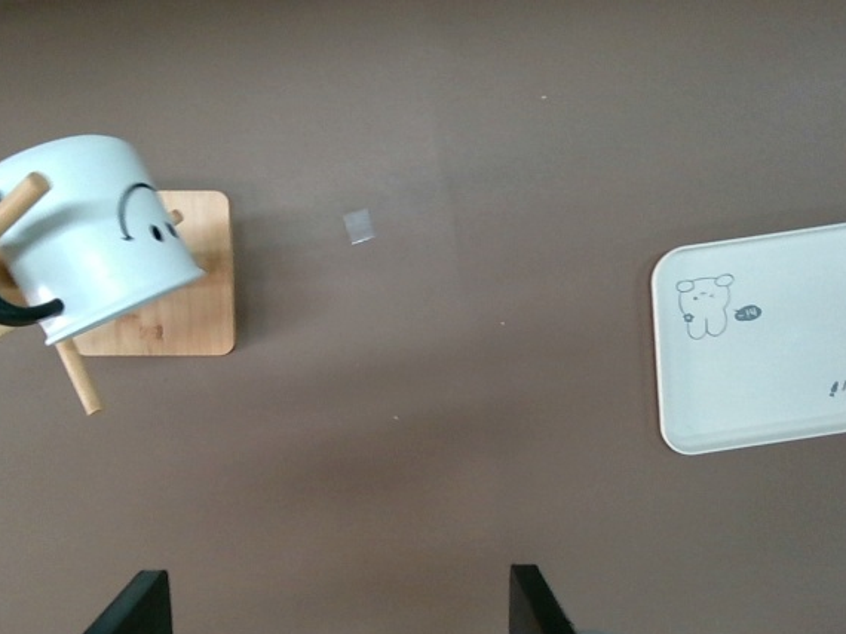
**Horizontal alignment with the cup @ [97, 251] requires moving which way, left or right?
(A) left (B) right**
A

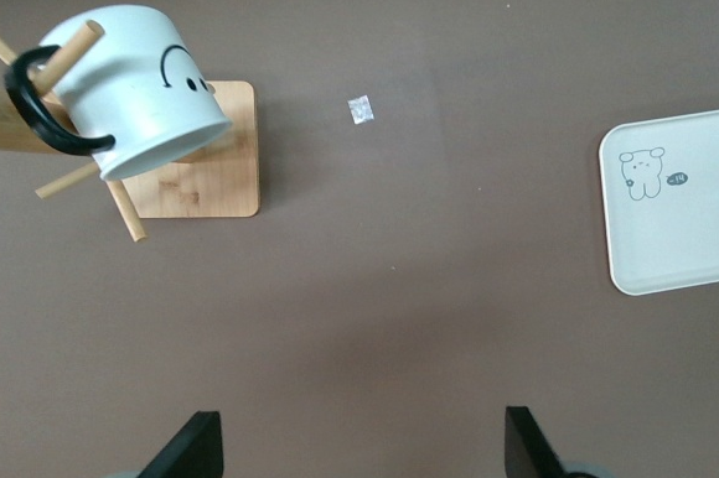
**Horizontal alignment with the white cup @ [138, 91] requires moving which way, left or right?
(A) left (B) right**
A

